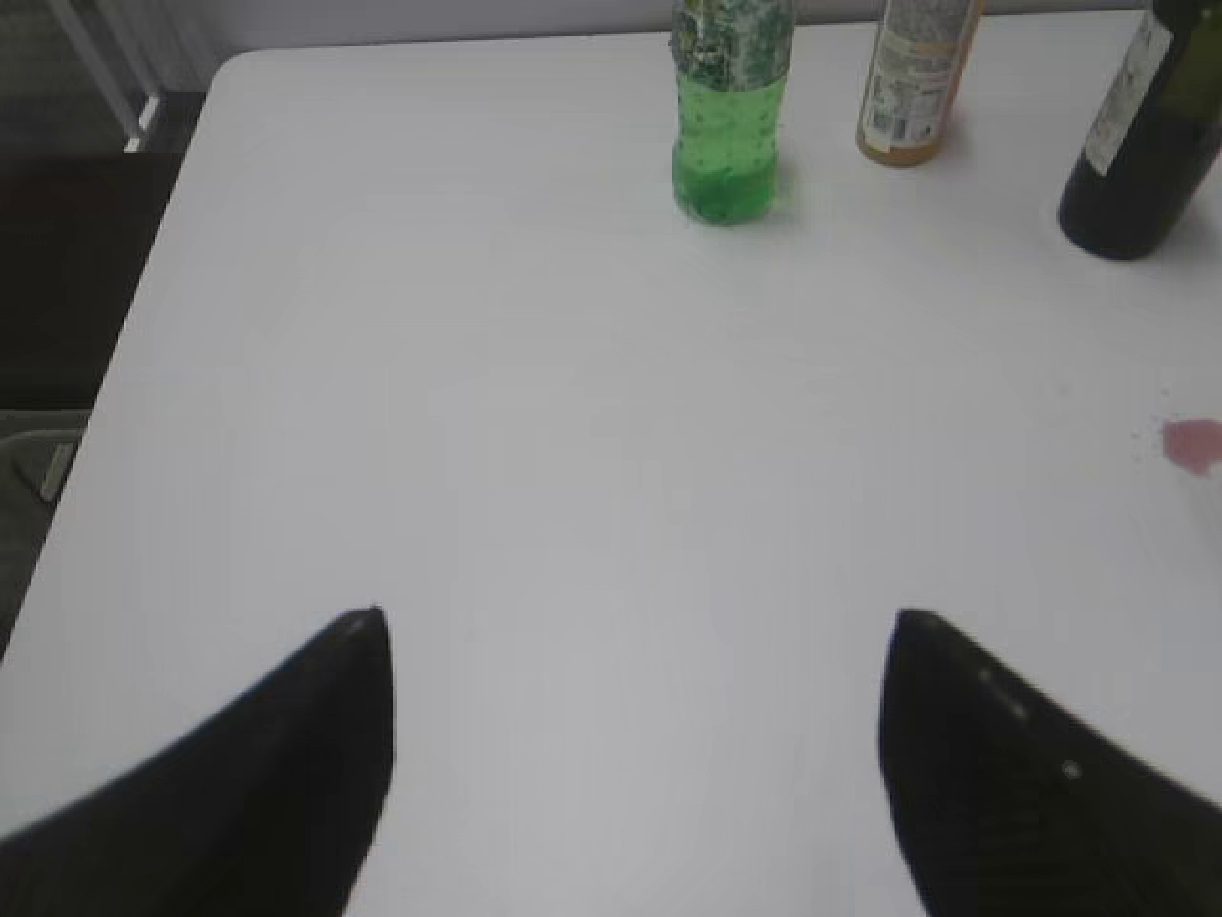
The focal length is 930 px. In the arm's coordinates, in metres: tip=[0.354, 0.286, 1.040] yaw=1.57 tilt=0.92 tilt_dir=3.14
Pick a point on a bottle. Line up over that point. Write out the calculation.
Bottle: at (732, 46)
Spot straight below the gripper: below the image
Error right in the image ≈ 0.054 m
Error up in the image ≈ 0.378 m
Image right, in the arm's axes = (cos(yaw), sin(yaw)) = (cos(1.57), sin(1.57)) = (0.001, 1.000)
Image up, in the arm's axes = (-sin(yaw), cos(yaw)) = (-1.000, 0.001)
Move = error right × image right + error up × image up = 0.054 × (0.001, 1.000) + 0.378 × (-1.000, 0.001) = (-0.378, 0.054) m
Goal = tip + move = (0.354, 0.286) + (-0.378, 0.054) = (-0.024, 0.340) m
Distance to move = √((-0.378)² + 0.054²) = 0.382 m
Already lined up (within 0.02 m)? 0.382 ≥ 0.02, so no
